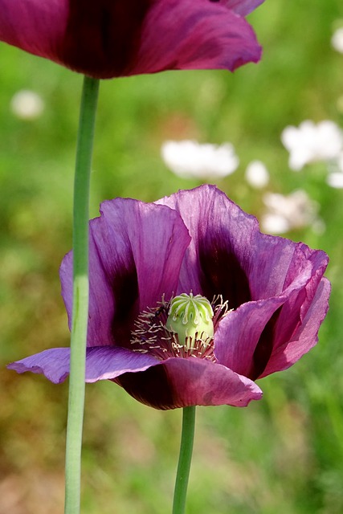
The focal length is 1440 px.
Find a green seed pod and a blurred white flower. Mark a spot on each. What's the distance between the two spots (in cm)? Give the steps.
Green seed pod: at (190, 319), depth ≈ 43.1 cm
Blurred white flower: at (199, 159), depth ≈ 87.2 cm
Gap across the image ≈ 7.8 cm
Depth gap = 87.2 − 43.1 = 44.1 cm
Distance = √(gap across the image² + depth gap²) = √(7.8² + 44.1²) = 44.8 cm
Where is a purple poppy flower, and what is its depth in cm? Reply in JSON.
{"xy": [165, 301], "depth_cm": 45.1}
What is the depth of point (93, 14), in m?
0.368
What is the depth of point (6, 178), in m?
1.213
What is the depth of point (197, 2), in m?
0.355
